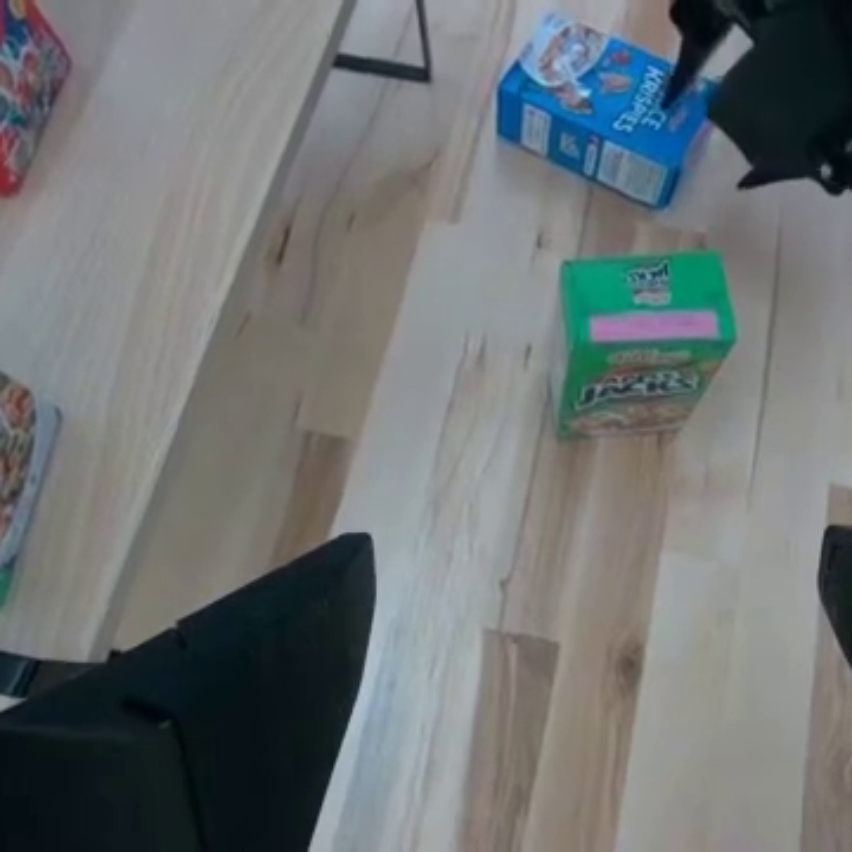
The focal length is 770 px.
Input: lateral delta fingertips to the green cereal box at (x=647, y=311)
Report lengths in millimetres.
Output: Maybe 40 mm right.
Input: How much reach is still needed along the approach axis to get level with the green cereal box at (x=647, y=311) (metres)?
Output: About 0.226 m.
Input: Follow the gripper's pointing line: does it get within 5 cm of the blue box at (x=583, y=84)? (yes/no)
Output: no
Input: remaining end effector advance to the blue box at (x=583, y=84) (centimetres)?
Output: Looks like 40.2 cm.
